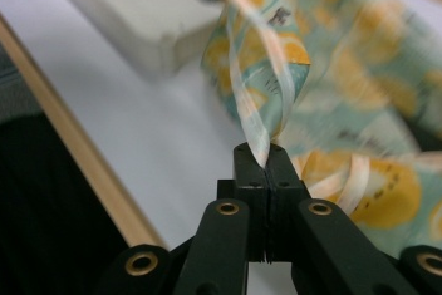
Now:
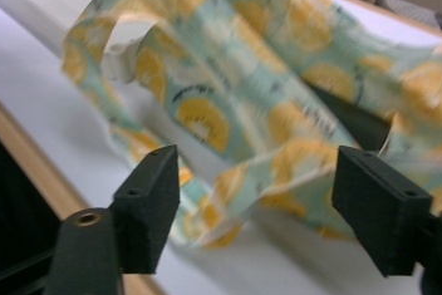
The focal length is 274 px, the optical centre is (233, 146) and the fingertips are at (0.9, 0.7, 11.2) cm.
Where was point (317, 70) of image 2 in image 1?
[379, 81]
